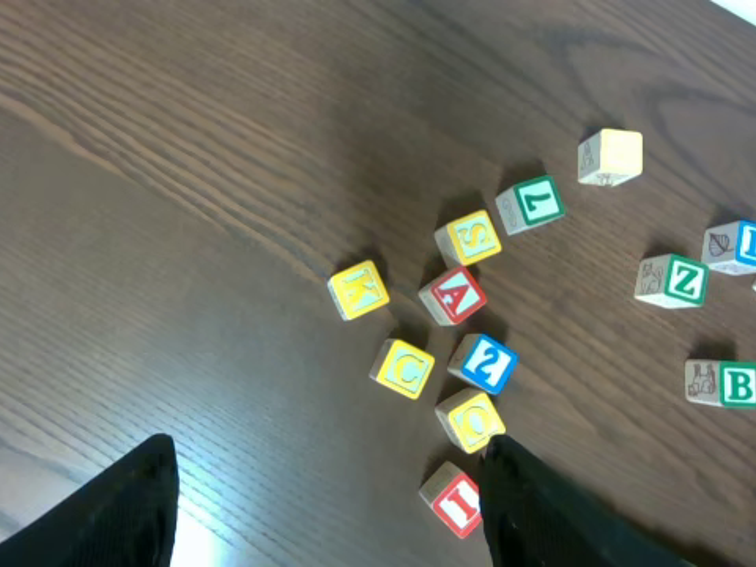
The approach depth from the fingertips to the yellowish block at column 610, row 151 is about 11.3 inches.
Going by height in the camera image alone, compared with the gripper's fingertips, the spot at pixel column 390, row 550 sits lower.
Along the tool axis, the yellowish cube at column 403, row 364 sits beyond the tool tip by 7.9 inches.
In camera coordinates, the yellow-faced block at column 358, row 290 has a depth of 13.0 inches.
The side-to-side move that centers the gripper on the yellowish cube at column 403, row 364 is 2.0 inches right.
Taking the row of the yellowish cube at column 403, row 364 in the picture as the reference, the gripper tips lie below it.
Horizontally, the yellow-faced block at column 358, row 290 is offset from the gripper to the right.
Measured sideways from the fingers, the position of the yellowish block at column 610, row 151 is 7.8 inches right.
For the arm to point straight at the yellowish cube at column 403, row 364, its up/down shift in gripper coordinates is 4.6 inches down.
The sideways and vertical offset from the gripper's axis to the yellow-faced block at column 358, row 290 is 0.8 inches right and 3.0 inches down.
